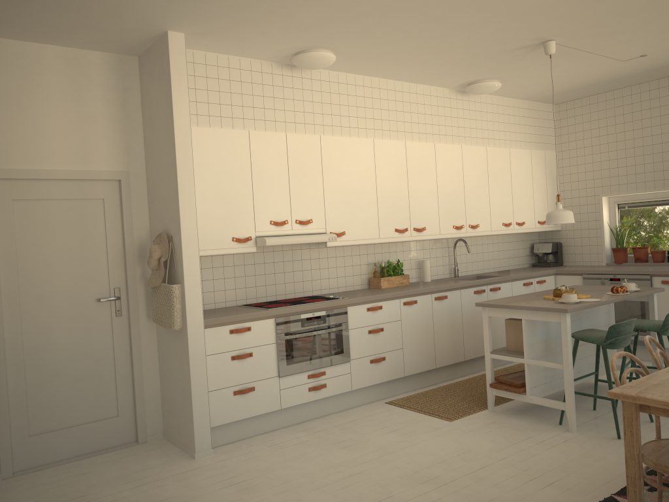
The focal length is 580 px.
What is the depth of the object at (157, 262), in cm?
411.8
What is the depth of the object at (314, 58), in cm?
460.1
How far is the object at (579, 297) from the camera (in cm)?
448.5
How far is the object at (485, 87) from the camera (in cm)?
583.6
